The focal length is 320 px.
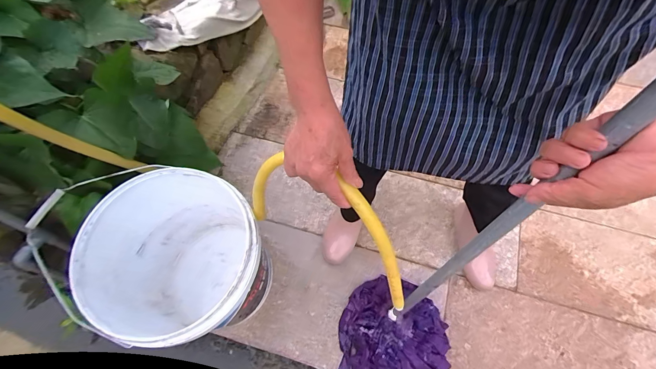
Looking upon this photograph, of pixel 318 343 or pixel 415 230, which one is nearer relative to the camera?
pixel 318 343

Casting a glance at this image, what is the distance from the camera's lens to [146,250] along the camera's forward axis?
0.739m

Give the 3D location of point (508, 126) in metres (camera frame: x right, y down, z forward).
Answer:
(0.276, -0.089, 0.494)

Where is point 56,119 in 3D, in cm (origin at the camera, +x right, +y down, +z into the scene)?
(-49.7, -11.8, 59.1)

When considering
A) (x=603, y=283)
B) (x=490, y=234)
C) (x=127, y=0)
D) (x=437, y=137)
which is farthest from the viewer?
(x=127, y=0)

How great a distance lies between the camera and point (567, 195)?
0.932 feet

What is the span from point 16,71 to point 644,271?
1523 millimetres

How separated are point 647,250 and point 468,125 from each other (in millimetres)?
807

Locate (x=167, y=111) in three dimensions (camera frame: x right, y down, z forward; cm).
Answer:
(-34.1, -15.4, 68.4)

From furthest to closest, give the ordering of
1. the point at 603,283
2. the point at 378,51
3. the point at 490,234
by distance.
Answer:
the point at 603,283 > the point at 378,51 > the point at 490,234

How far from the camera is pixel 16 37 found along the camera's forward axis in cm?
64.1

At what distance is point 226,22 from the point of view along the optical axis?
3.111 feet

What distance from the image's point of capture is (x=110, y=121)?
63.0 cm

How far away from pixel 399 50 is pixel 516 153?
250mm

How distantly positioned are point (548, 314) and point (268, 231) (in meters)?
0.761

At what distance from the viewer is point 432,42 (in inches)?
16.94

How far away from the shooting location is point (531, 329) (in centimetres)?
81.2

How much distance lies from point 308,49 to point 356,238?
631 mm

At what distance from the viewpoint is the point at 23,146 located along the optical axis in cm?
56.1

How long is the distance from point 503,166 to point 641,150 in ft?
0.959

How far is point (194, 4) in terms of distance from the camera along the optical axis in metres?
0.919

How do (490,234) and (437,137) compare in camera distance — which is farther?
(437,137)
